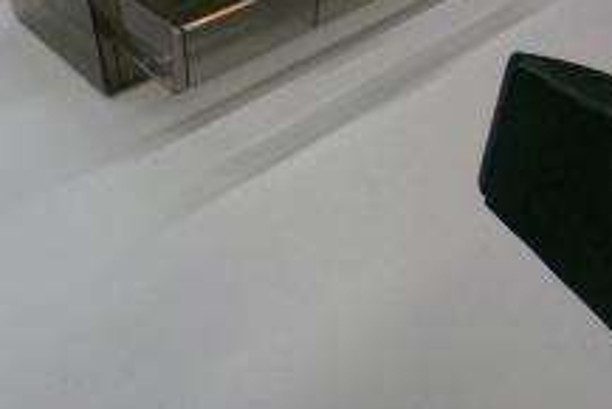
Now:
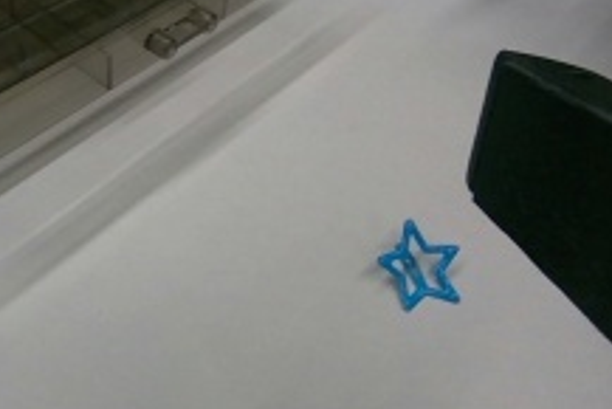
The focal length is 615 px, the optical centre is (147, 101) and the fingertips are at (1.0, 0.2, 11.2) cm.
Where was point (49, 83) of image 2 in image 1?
[266, 6]
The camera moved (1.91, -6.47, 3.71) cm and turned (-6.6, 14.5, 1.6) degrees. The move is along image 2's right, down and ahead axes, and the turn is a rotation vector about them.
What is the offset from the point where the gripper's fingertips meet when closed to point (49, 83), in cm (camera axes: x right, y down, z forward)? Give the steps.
In image 1: (266, 6)
Lens distortion: small
Corrected for the turn = (266, 6) rotated by (6.6, -14.5, -1.6) degrees = (106, -68)
Shift in y = -68 − 83 = -151 px
Pixels from centre = -68 − 101 = -169 px
Depth = (focal length × move down − pixels from centre × move ahead) / shift = (615 × (-6.47) − (-169) × 3.71) / (-151) = (-3979.05 − (-626.99)) / (-151) = -3352.06 / (-151) = 22.2 cm
Right of the camera = (x − centre x) × depth / focal length = (49 − 147) × 22.2 / 615 = -3.5 cm
Down from the camera = (y − centre y) × depth / focal length = (83 − 101) × 22.2 / 615 = -0.6 cm
From the fingertips = (right, down, depth) − fingertips = (-3.5, -0.6, 22.2) − (1.0, 0.2, 11.2) = (-4.5, -0.8, 11.0) cm
Between the fingers? no
